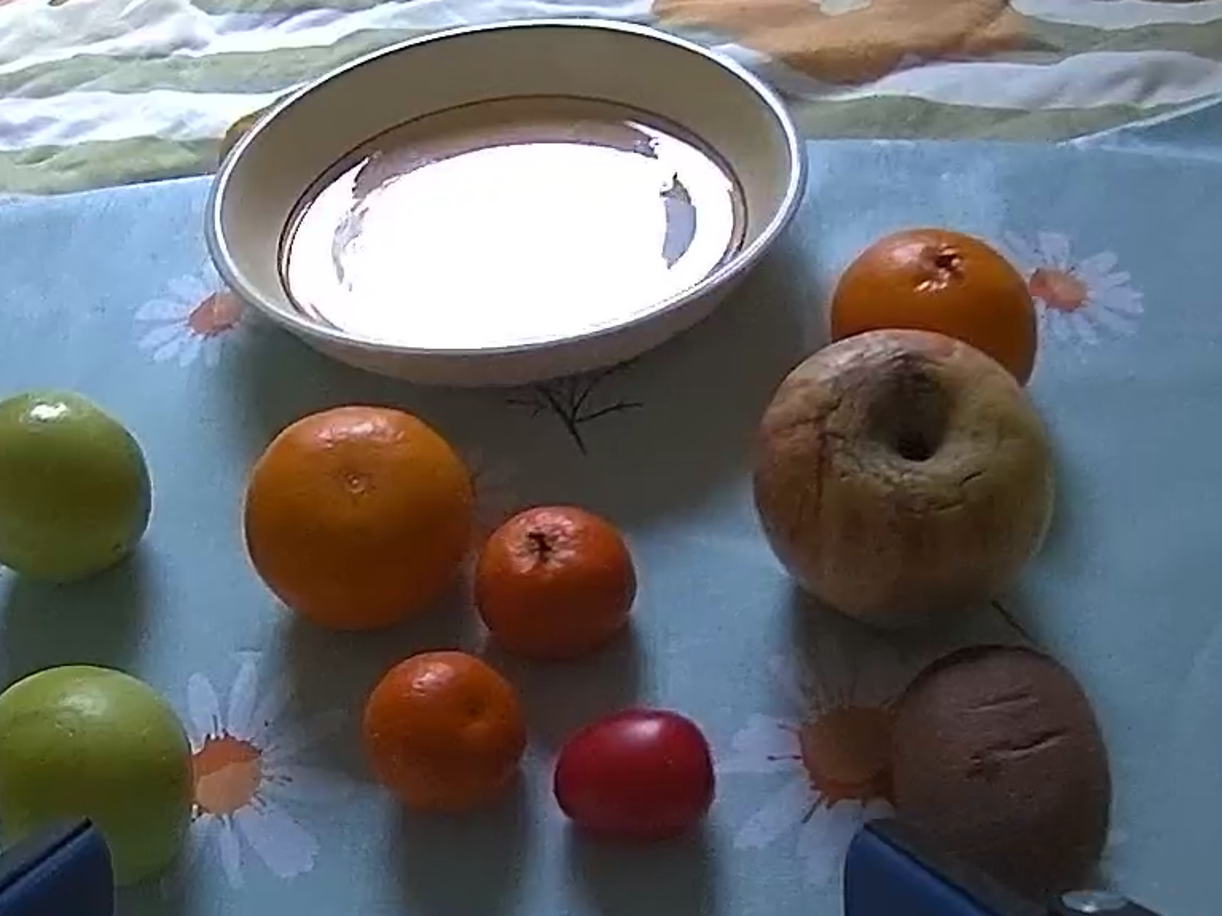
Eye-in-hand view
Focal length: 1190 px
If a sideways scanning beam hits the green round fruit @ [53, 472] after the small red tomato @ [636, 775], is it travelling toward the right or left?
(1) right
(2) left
2
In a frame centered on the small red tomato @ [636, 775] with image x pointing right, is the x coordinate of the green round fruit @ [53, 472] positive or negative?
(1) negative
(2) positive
1
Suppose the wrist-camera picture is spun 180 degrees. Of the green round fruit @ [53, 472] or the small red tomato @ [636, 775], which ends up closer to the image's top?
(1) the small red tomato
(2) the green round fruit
1
